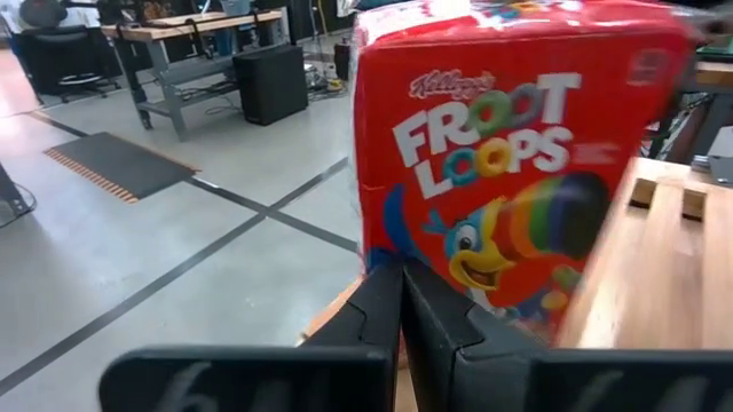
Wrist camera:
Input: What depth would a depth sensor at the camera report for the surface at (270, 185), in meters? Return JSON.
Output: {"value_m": 2.17}
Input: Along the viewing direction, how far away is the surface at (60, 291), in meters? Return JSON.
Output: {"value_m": 1.48}
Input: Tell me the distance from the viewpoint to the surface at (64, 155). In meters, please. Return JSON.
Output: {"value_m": 2.54}
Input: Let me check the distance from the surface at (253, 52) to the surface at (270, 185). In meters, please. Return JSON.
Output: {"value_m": 1.34}
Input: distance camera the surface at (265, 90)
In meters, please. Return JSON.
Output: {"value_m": 2.82}
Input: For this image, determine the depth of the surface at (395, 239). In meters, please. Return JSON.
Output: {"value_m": 0.11}
